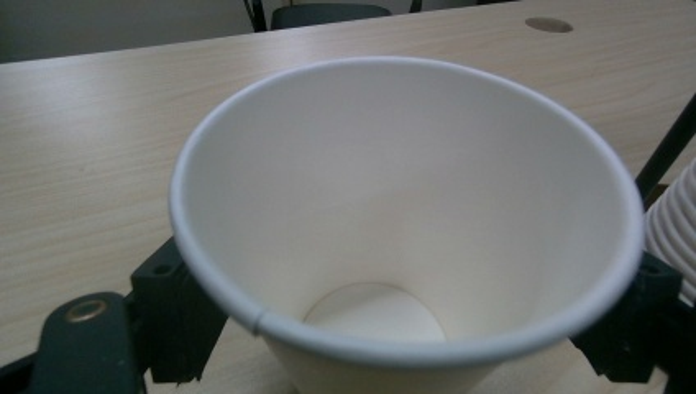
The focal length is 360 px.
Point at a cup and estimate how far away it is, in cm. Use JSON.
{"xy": [411, 214], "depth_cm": 10.5}
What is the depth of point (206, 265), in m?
0.050
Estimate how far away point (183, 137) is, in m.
0.222
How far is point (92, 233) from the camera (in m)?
0.164
